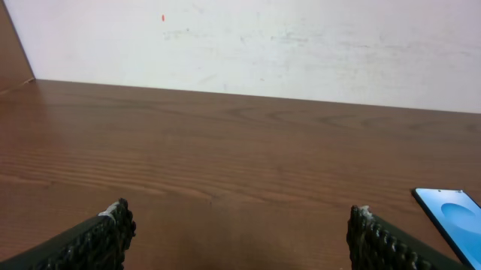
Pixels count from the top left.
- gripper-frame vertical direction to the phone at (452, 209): Down
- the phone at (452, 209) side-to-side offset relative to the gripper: Right by 27.6 cm
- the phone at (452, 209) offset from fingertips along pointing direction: 17.2 cm
